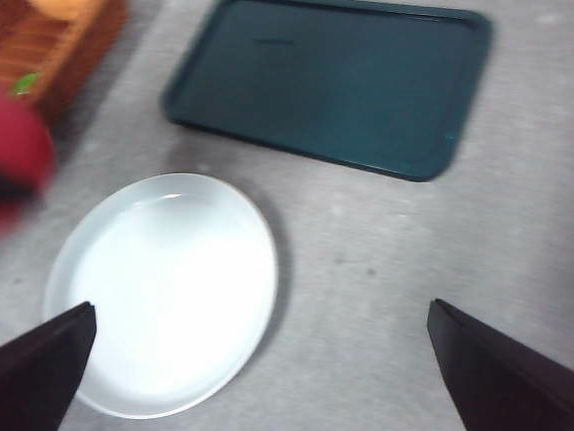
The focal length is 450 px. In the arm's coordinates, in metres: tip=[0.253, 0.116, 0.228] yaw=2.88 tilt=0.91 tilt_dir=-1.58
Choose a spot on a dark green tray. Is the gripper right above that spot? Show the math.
Dark green tray: pixel (357, 83)
Where the gripper would land: (356, 398)
Error right in the picture ~ 0.026 m
Error up in the picture ~ 0.247 m
Picture right, in the arm's axes = (cos(yaw), sin(yaw)) = (cos(2.88), sin(2.88)) = (-0.966, 0.259)
Picture up, in the arm's axes = (-sin(yaw), cos(yaw)) = (-0.259, -0.966)
Move = error right * picture right + error up * picture up = 0.026 * (-0.966, 0.259) + 0.247 * (-0.259, -0.966) = (-0.089, -0.232) m
Goal = tip + move = (0.253, 0.116) + (-0.089, -0.232) = (0.164, -0.116) m
Distance to move = sqrt((-0.089)**2 + (-0.232)**2) = 0.248 m
Lined up (within 0.02 m)? 0.248 >= 0.02, so no
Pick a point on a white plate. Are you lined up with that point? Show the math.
White plate: pixel (171, 259)
Where the gripper would land: (356, 398)
Error right in the picture ~ -0.134 m
Error up in the picture ~ 0.104 m
Picture right, in the arm's axes = (cos(yaw), sin(yaw)) = (cos(2.88), sin(2.88)) = (-0.966, 0.259)
Picture up, in the arm's axes = (-sin(yaw), cos(yaw)) = (-0.259, -0.966)
Move = error right * picture right + error up * picture up = -0.134 * (-0.966, 0.259) + 0.104 * (-0.259, -0.966) = (0.103, -0.135) m
Goal = tip + move = (0.253, 0.116) + (0.103, -0.135) = (0.356, -0.019) m
Distance to move = sqrt(0.103**2 + (-0.135)**2) = 0.170 m
Lined up (within 0.02 m)? 0.170 >= 0.02, so no
